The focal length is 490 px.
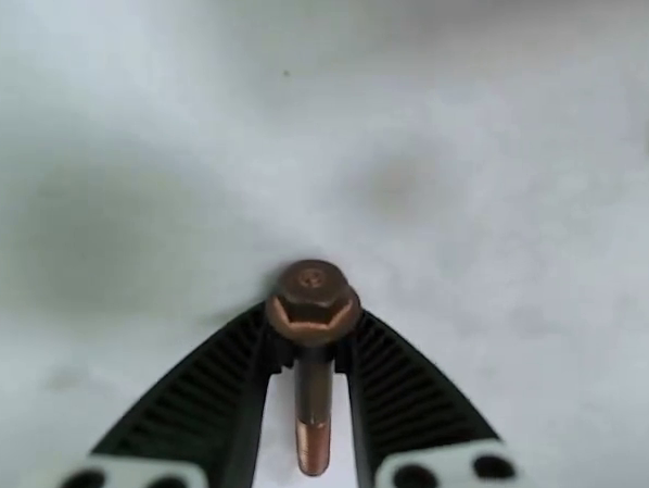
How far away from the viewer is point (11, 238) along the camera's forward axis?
11.3cm

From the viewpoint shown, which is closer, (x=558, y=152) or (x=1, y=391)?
(x=558, y=152)

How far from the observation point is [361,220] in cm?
11.3

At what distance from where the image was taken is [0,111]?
0.324 ft

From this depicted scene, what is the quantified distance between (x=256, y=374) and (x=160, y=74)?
0.208ft

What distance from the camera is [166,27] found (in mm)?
92

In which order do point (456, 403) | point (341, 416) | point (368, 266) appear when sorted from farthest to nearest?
1. point (341, 416)
2. point (368, 266)
3. point (456, 403)

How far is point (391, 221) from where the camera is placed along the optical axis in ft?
0.37

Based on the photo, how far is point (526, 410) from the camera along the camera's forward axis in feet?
0.48

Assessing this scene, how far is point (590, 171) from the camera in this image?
0.355 ft

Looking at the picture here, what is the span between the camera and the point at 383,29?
0.301 feet

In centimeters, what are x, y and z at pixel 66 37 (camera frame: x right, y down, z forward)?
(-4.8, -3.9, 9.3)

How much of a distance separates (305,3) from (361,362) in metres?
0.07

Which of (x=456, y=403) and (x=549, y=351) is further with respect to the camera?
(x=549, y=351)

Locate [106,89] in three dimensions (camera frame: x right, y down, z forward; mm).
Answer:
(-43, -30, 97)

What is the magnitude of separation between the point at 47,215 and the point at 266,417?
0.263 ft

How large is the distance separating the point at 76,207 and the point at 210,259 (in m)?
0.03

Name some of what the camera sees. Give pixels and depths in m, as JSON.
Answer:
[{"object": "table", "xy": [472, 145], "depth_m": 0.104}, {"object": "bolt", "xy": [312, 376], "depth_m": 0.121}]
